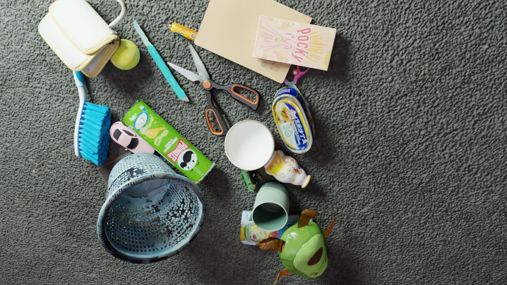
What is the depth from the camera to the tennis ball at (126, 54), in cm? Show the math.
Edges: (133, 42), (118, 68)
Actual span across the view ≈ 6.6 cm
Span in pixels = √((133 - 118)² + (68 - 42)²) = 30 px
Focal length ≈ 360 px
Distance = focal length × actual span / span in pixels = 360 × 6.6 / 30 = 79.2 cm
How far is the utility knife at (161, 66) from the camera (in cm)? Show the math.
Edges: (133, 22), (185, 101)
Actual span across the view ≈ 21.5 cm
Span in pixels = √((185 - 133)² + (101 - 22)²) = 95 px
Distance = focal length × actual span / span in pixels = 360 × 21.5 / 95 = 81.5 cm
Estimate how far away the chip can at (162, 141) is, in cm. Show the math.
Edges: (129, 109), (207, 174)
Actual span across the view ≈ 24.2 cm
Span in pixels = √((207 - 129)² + (174 - 109)²) = 102 px
Distance = focal length × actual span / span in pixels = 360 × 24.2 / 102 = 85.4 cm
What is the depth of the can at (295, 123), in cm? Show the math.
Edges: (283, 87), (305, 152)
Actual span across the view ≈ 15.4 cm
Span in pixels = √((305 - 283)² + (152 - 87)²) = 69 px
Distance = focal length × actual span / span in pixels = 360 × 15.4 / 69 = 80.3 cm
